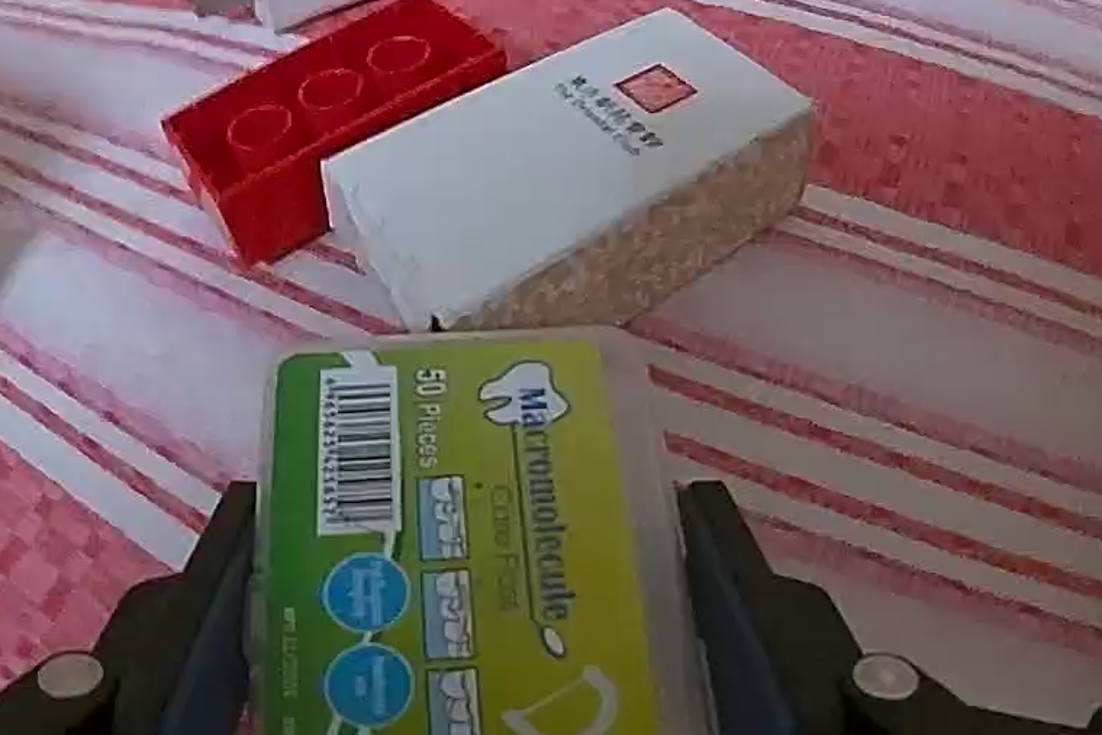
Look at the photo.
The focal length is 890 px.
Which way does the red brick at (332,119) have to go in the picture to reach the green label? Up or down?
Down
In the camera image, is the white carton at (558,161) up or down from the green label?
Up
Suppose the fingers open to 3 cm. Is the white carton at (558,161) narrow enough to slip between them?
No
which way does the red brick at (332,119) need to move to get to the white carton at (558,161)? left or right?
Right
Does the green label lie farther from the camera than the white carton at (558,161), or closer to it?
Closer
does moving the green label to the red brick at (332,119) mean bringing it closer to the camera or farther from the camera?
Farther
